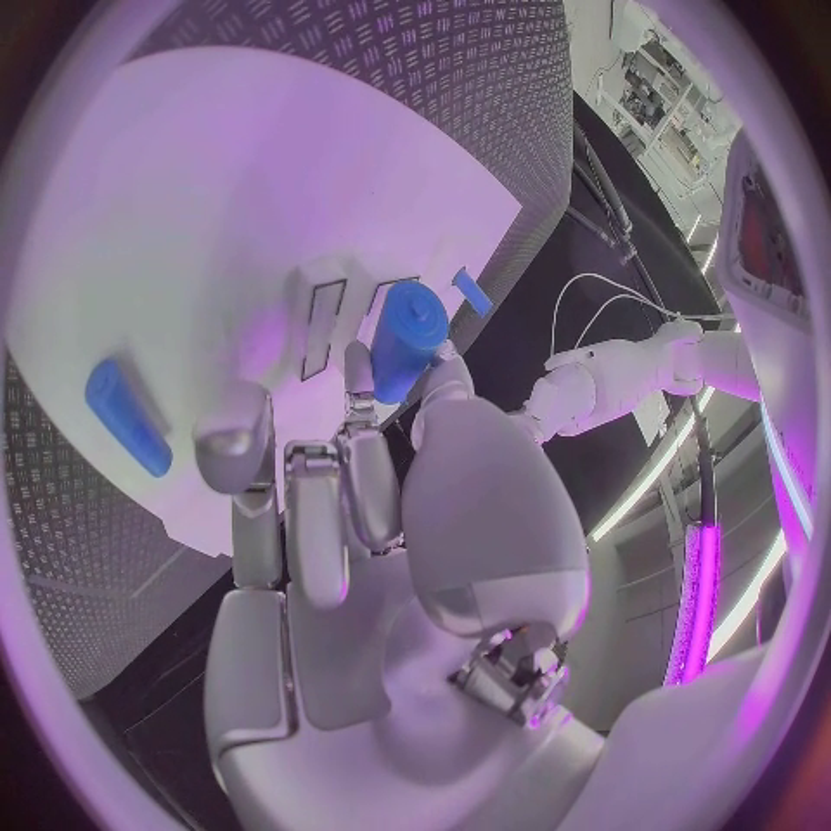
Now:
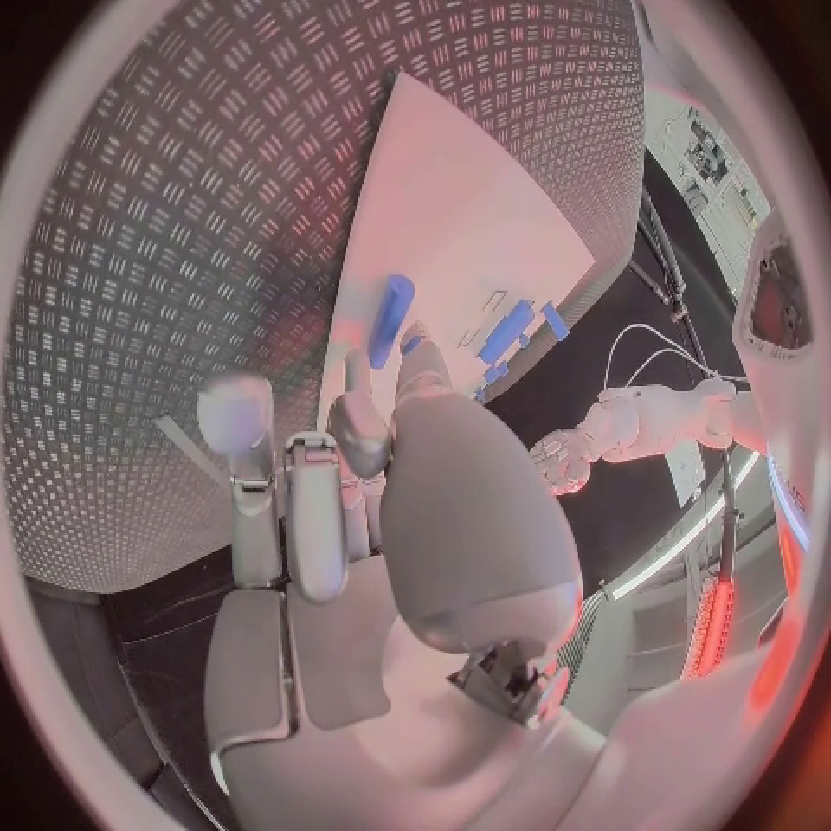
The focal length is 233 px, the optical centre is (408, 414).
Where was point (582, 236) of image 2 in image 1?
[492, 169]
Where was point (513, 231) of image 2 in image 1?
[316, 177]
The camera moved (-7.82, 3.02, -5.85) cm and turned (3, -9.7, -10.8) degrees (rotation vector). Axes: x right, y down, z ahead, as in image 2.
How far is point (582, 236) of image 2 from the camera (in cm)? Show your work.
In image 1: (492, 169)
Lens distortion: too large to triangulate
Estimated depth ≈ 18.4 cm
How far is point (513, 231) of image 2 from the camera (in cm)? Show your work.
In image 1: (316, 177)
Lens distortion: too large to triangulate
Estimated depth ≈ 12.7 cm
